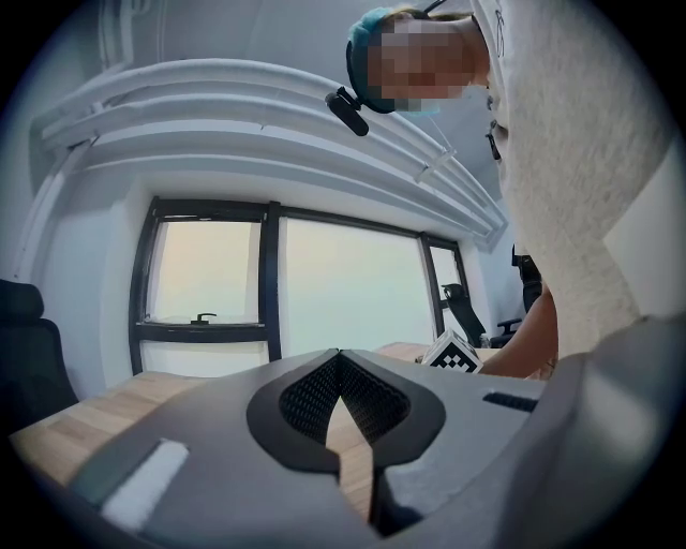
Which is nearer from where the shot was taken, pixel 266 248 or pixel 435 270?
pixel 266 248

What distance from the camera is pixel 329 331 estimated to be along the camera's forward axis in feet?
3.721

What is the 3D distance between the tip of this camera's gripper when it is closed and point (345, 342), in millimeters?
1160

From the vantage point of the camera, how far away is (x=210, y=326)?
0.787 metres

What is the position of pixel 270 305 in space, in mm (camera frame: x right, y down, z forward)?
(-419, 205, 920)

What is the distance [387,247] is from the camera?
1593 mm

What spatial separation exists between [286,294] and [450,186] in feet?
5.782

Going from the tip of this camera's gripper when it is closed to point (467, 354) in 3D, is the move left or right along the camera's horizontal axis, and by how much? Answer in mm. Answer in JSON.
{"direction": "right", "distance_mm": 151}

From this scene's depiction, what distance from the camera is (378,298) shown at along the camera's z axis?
1392mm

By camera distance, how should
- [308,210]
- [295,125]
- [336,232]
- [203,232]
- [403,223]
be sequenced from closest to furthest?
[295,125] < [203,232] < [308,210] < [336,232] < [403,223]

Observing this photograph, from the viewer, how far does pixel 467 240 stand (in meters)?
2.077

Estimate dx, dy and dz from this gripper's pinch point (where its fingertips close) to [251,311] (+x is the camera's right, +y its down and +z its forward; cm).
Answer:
(-57.7, 20.5, 83.5)

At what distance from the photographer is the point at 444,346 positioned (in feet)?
0.580

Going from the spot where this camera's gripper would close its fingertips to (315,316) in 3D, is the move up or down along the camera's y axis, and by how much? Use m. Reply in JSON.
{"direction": "down", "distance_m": 0.272}

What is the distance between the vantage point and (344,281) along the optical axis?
1.287m

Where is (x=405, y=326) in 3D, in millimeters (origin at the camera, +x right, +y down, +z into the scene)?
(625, 534, 1453)

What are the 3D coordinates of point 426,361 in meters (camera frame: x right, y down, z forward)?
(0.114, 0.122, 0.186)

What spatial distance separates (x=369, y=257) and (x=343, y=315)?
57.6cm

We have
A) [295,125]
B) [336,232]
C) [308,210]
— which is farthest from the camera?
[336,232]

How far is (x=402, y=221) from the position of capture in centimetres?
155.9

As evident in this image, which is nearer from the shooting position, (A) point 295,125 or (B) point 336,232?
(A) point 295,125

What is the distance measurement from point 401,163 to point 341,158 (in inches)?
17.78

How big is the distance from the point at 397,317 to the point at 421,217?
3.339ft

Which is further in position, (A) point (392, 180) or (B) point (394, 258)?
(B) point (394, 258)

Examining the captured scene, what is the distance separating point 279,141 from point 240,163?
27.9 centimetres

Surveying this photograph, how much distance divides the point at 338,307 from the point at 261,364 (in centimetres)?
65.9

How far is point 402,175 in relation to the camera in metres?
1.217
